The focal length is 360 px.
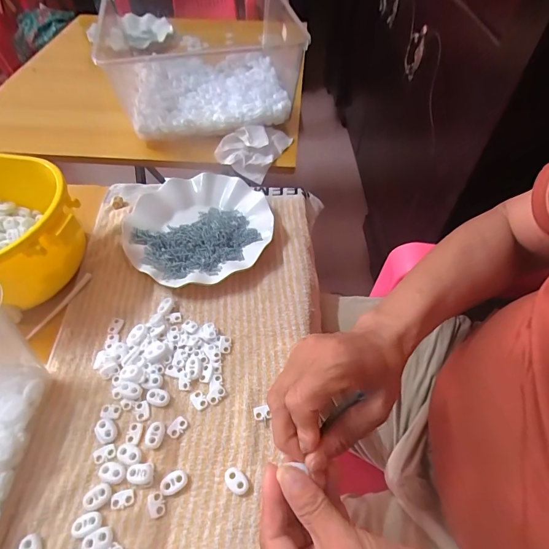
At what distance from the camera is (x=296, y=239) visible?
47.0 cm

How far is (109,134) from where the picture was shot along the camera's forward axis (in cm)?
62.9

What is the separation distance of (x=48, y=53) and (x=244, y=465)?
0.913 m

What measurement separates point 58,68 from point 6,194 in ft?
1.477

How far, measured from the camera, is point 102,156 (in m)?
0.594

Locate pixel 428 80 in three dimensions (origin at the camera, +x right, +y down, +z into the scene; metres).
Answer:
(0.545, -0.687, 1.283)

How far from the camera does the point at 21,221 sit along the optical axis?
1.453 feet

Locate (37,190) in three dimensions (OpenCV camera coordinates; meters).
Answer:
(-0.280, -0.099, 0.429)

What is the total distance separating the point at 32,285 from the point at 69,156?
0.309 meters

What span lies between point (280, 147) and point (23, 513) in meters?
0.547

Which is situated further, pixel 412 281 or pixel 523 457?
pixel 412 281

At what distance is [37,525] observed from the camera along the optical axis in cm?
28.9

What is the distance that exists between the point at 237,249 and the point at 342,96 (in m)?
1.303

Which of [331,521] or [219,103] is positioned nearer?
[331,521]

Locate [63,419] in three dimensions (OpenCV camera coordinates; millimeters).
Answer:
(-196, 135, 337)

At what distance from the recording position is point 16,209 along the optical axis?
0.457m

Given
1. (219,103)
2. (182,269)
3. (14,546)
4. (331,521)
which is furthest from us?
(219,103)

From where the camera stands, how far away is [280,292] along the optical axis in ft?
1.387

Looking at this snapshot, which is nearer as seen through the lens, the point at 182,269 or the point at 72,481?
the point at 72,481

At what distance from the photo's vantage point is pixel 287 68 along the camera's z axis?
0.664m

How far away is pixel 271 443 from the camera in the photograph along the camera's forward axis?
32.6cm

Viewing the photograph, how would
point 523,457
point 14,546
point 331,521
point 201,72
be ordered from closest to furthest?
point 331,521 < point 523,457 < point 14,546 < point 201,72

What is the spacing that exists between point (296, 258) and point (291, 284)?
1.55 inches
